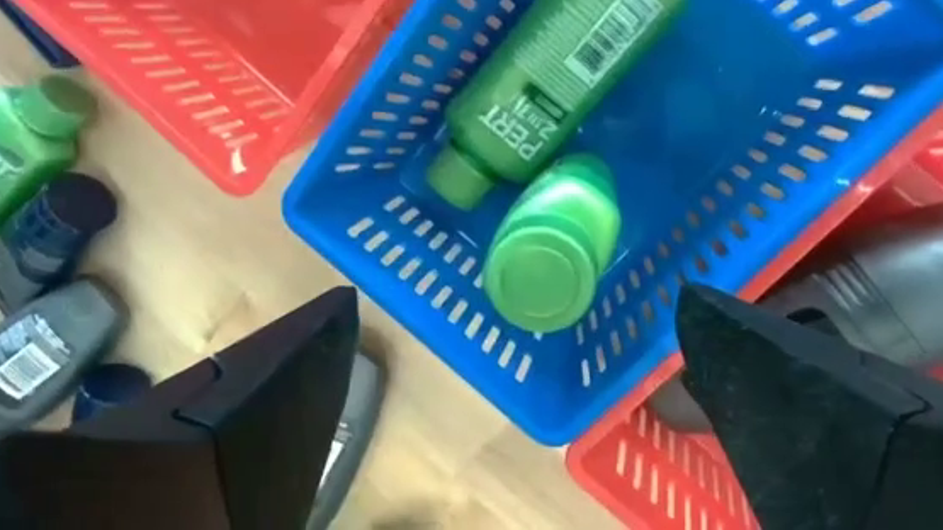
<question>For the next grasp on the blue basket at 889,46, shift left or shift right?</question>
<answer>Right.</answer>
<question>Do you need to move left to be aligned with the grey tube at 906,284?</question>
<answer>No.</answer>
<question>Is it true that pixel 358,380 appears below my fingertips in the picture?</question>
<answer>Yes.</answer>
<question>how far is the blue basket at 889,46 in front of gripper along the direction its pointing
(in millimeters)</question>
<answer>~54mm.</answer>
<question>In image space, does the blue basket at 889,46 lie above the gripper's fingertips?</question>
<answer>Yes.</answer>
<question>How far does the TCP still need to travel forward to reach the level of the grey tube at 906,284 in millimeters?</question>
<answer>~38mm.</answer>
